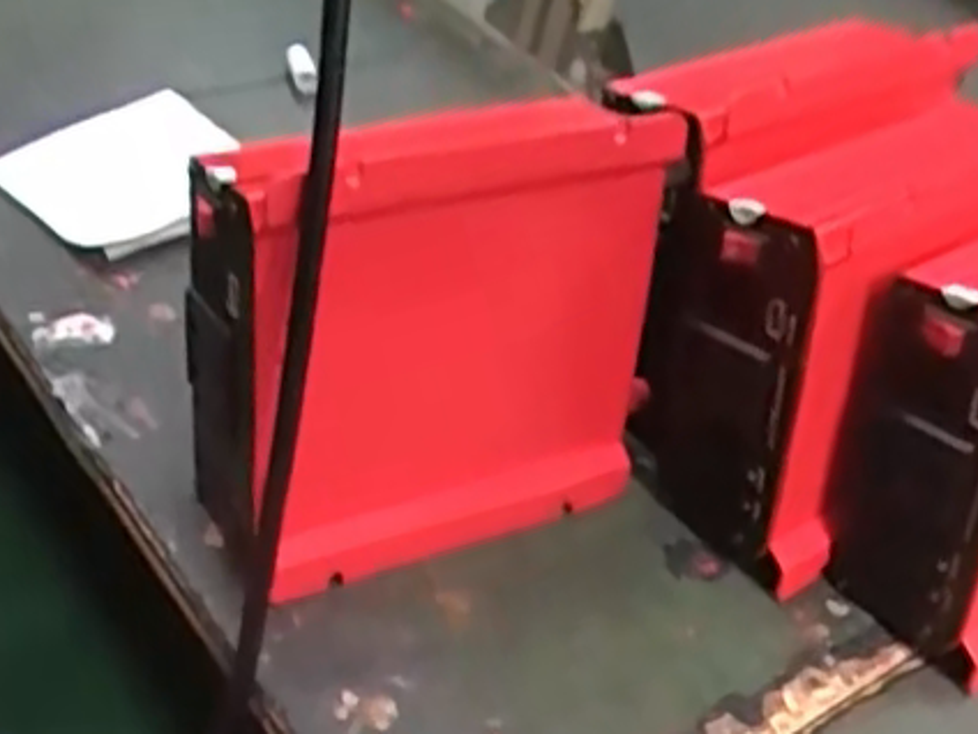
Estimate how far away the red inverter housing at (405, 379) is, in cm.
49.4
